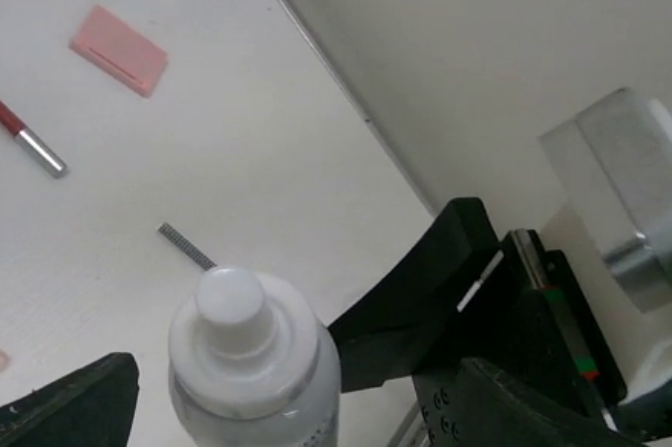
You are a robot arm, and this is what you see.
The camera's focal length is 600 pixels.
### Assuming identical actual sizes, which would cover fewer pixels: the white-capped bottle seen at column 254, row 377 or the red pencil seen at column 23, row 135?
the red pencil

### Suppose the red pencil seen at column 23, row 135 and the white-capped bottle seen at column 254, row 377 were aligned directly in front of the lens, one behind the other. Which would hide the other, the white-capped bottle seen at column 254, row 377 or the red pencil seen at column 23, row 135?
the white-capped bottle

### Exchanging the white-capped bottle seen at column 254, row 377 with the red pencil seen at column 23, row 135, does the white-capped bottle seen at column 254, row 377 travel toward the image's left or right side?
left

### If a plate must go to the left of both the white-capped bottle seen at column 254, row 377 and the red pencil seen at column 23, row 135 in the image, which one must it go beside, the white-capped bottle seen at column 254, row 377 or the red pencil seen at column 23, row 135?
the red pencil

